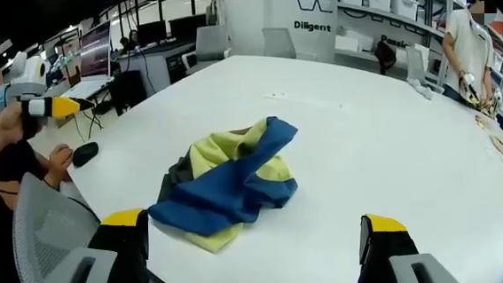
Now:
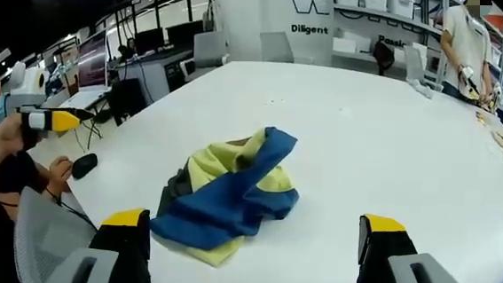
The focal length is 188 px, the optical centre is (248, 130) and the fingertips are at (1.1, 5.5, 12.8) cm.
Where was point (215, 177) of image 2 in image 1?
[216, 165]
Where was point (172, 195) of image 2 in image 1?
[173, 182]
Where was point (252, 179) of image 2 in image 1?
[252, 166]
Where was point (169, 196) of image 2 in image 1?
[170, 183]
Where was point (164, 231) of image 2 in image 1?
[164, 216]
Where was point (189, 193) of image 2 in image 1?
[190, 180]
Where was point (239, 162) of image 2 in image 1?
[240, 150]
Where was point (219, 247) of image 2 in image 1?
[218, 233]
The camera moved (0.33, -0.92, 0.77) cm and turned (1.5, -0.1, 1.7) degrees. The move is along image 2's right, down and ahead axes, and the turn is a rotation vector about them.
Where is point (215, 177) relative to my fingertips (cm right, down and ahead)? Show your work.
Same point in image 1: (216, 165)
Lens distortion: small
Without the rotation = (216, 165) rotated by (-1.5, 0.1, -1.7) degrees = (217, 171)
Parallax in y = 171 - 177 = -6 px, too small to triangulate
Estimated depth ≈ 29.3 cm
Right of the camera ≈ -5.5 cm
Down from the camera ≈ 7.7 cm
From the fingertips = (right, down, depth) - fingertips = (-5.5, 7.7, 29.3) - (1.1, 5.5, 12.8) = (-6.6, 2.2, 16.5) cm
Between the fingers? no
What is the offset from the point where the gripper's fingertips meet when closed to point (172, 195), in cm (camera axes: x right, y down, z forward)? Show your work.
Same point in image 1: (173, 182)
Lens distortion: too large to triangulate
Estimated depth ≈ 29.6 cm
Right of the camera ≈ -13.4 cm
Down from the camera ≈ 11.5 cm
From the fingertips = (right, down, depth) - fingertips = (-13.4, 11.5, 29.6) - (1.1, 5.5, 12.8) = (-14.5, 6.0, 16.8) cm
Between the fingers? no
